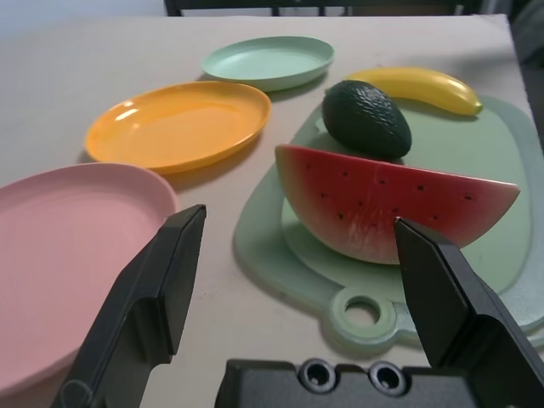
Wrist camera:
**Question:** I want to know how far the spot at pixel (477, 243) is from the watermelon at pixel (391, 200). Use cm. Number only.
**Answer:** 8.2

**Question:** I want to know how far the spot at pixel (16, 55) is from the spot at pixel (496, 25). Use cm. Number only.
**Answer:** 96.3

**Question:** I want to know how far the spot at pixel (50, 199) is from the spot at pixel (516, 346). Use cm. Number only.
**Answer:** 33.2

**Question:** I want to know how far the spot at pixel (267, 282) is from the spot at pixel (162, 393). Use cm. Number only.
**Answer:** 8.4

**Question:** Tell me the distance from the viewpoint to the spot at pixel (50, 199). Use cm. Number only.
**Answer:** 29.1

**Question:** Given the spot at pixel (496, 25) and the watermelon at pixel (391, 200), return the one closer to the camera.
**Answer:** watermelon at pixel (391, 200)

